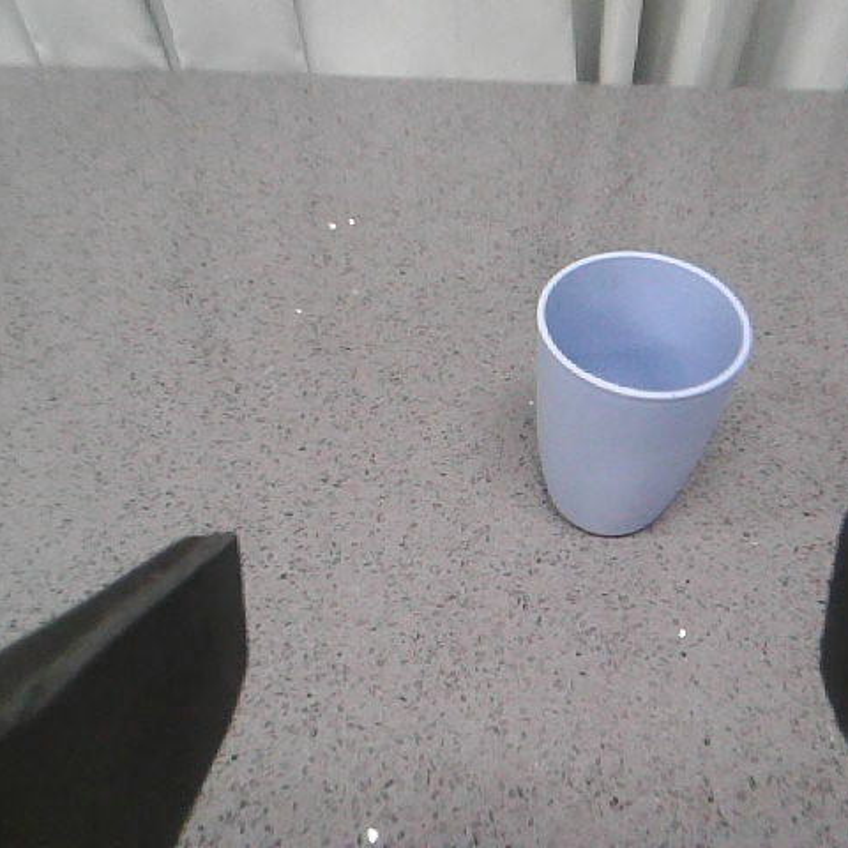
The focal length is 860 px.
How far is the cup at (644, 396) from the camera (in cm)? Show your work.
Physical span ≈ 11.4 cm
Endpoints: (644, 253), (644, 527)
Span in pixels = 527 - 253 = 274 px
Distance = focal length × physical span / span in pixels = 860 × 11.4 / 274 = 35.8 cm
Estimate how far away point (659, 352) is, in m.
0.366
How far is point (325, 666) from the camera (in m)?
0.323
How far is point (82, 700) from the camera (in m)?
0.071
